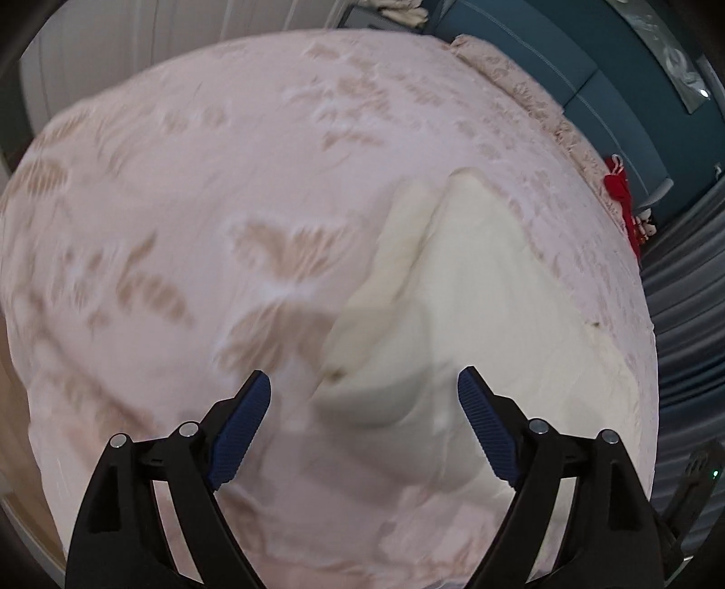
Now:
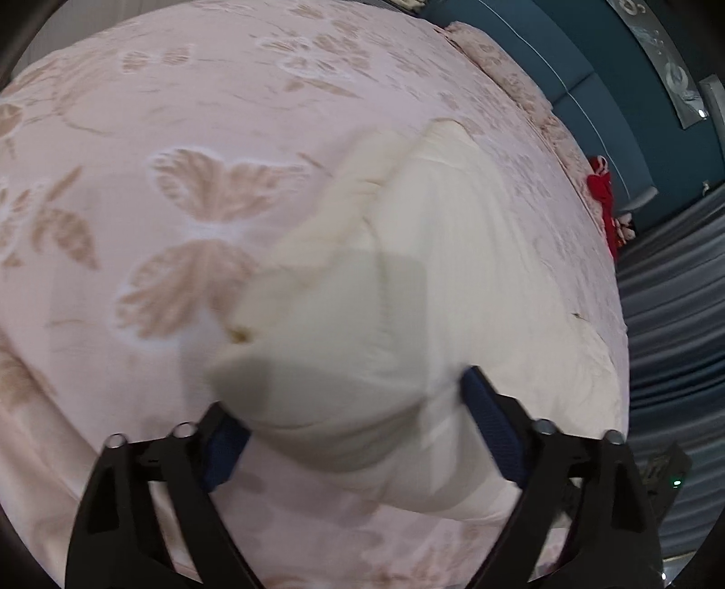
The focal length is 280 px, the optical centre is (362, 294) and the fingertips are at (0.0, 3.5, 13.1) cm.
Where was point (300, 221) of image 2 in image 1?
[359, 278]
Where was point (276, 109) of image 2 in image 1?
[319, 169]
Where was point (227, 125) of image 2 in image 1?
[281, 191]
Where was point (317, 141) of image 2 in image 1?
[360, 198]
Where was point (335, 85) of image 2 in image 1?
[364, 135]
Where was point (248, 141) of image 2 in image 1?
[301, 205]
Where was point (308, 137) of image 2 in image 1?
[352, 194]
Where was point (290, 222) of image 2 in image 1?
[350, 278]
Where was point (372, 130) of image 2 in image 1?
[404, 179]
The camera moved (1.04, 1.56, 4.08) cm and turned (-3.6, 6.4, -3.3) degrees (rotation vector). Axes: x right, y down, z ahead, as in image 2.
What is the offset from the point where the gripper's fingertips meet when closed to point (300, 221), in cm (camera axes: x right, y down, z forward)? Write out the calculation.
Match in image 1: (359, 278)
Lens distortion: too large to triangulate
Depth: about 15.1 cm
Right of the camera: about -3.5 cm
Down from the camera: about -4.1 cm
From the fingertips = (right, down, depth) - fingertips = (-3.5, -4.1, 15.1) - (0.0, 3.5, 13.1) = (-3.5, -7.6, 2.0) cm
Between the fingers? no
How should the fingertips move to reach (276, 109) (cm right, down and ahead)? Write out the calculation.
Match in image 1: (319, 169)
Lens distortion: too large to triangulate
Depth: about 16.9 cm
Right of the camera: about -6.4 cm
Down from the camera: about -13.9 cm
From the fingertips = (right, down, depth) - fingertips = (-6.4, -13.9, 16.9) - (0.0, 3.5, 13.1) = (-6.4, -17.4, 3.8) cm
Between the fingers? no
